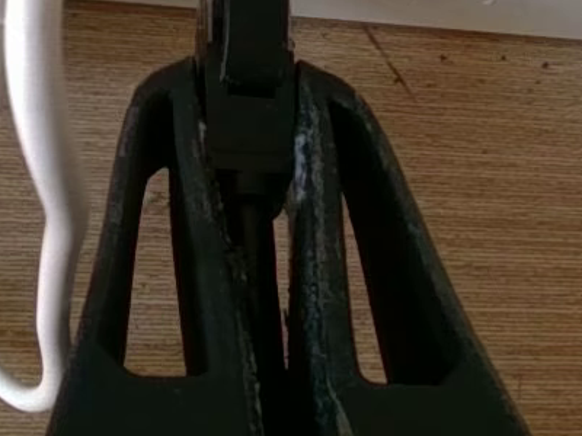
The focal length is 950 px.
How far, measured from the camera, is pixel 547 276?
0.162 metres

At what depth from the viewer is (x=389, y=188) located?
10.8 cm

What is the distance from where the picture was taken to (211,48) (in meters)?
0.119

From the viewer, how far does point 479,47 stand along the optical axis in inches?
6.79

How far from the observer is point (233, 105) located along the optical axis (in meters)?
0.116

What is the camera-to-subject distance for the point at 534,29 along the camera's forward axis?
17.2 cm

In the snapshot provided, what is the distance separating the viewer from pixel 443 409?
8.3cm

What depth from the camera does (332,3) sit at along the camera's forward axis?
0.528 ft

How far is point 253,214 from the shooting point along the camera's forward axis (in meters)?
0.114
